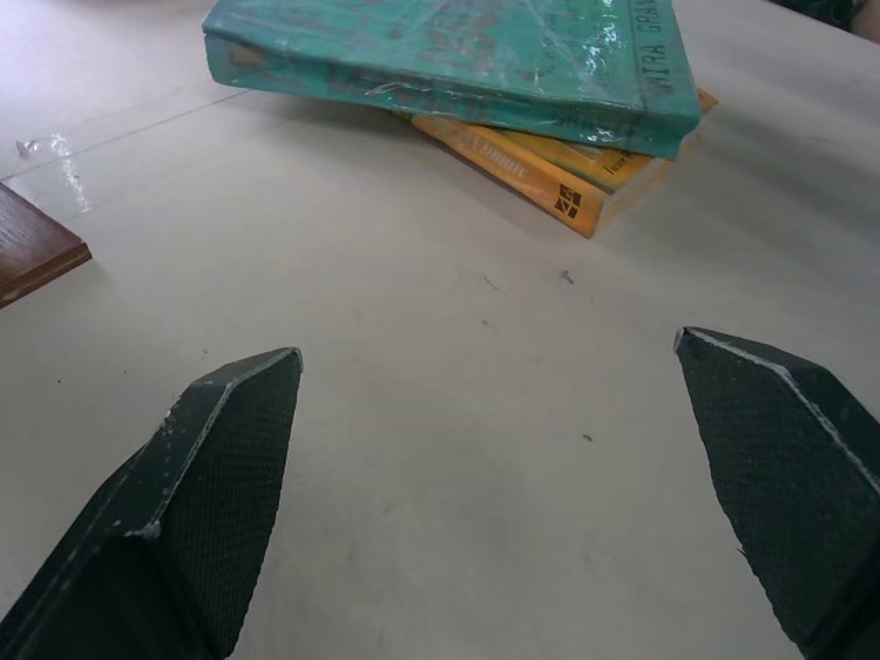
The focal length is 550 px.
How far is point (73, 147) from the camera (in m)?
0.26
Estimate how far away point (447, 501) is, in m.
0.16
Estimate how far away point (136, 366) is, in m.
0.18
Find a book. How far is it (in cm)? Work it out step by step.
Pixel: (587, 72)
Edge pixels: (215, 79), (692, 79)
Apparent size = 692 - 215 = 477 px
Real size ≈ 24.5 cm
Distance from the camera = focal length * real size / apparent size = 550 * 24.5 / 477 = 28.2 cm
